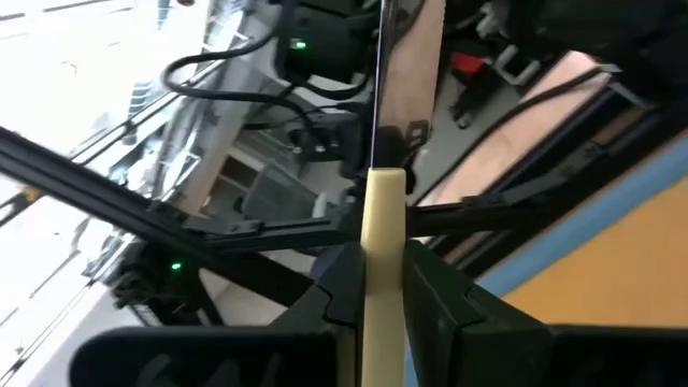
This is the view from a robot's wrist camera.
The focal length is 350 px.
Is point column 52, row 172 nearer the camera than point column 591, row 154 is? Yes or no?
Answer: No.
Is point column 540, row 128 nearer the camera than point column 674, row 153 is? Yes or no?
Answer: No.
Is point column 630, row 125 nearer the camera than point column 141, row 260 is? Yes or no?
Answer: Yes.
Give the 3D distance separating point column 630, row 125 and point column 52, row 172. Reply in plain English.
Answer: The distance is about 0.478m.
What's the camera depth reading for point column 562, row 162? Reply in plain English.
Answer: 0.286m or so.
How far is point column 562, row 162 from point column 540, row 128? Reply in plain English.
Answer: About 0.080m.
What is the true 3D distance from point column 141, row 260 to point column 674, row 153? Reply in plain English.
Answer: Roughly 0.432m in a straight line.
